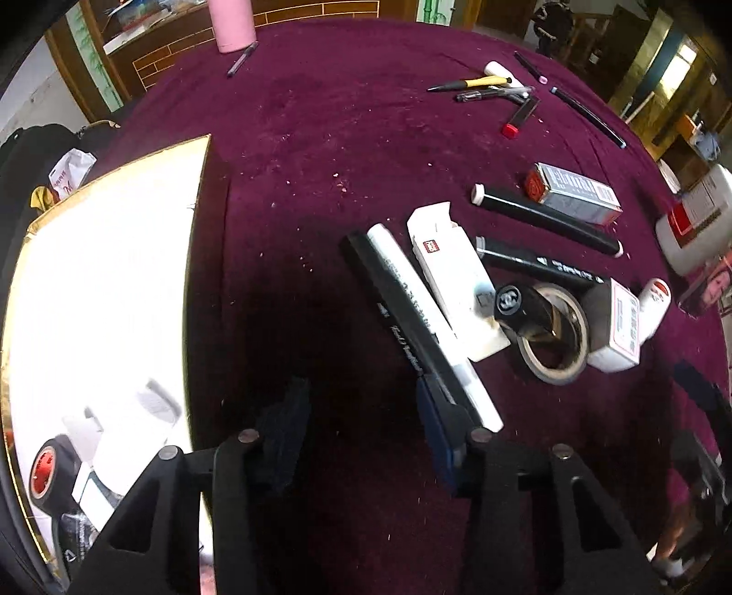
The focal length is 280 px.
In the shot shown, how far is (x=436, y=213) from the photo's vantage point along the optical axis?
5.88 inches

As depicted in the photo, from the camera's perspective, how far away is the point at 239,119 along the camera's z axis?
0.200 meters

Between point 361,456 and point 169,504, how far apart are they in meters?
0.095

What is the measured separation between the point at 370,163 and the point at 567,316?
0.166 meters

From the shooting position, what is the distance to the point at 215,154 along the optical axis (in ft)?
0.462

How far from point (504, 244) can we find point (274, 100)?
0.247 meters

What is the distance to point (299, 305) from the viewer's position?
0.482 feet

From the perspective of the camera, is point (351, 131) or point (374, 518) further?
point (351, 131)

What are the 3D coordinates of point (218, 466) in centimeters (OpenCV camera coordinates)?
(-4.0, 4.3, 6.0)

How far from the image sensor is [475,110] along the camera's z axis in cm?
21.9

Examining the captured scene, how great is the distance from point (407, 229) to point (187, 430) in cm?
15.5

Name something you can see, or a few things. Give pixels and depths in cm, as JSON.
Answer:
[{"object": "black bar", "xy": [393, 302], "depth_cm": 13.5}, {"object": "gold-rimmed white box", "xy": [191, 256], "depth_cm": 10.8}, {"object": "white marker", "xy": [426, 316], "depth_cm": 13.4}, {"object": "maroon cloth", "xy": [366, 137], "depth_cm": 19.2}]

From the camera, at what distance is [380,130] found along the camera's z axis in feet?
0.643

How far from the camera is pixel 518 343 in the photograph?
0.421 ft

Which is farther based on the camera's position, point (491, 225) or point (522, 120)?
point (522, 120)

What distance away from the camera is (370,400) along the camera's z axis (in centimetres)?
13.3

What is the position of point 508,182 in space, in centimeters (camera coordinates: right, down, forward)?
(11.3, -9.8, 18.4)

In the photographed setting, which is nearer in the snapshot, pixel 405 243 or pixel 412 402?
pixel 412 402
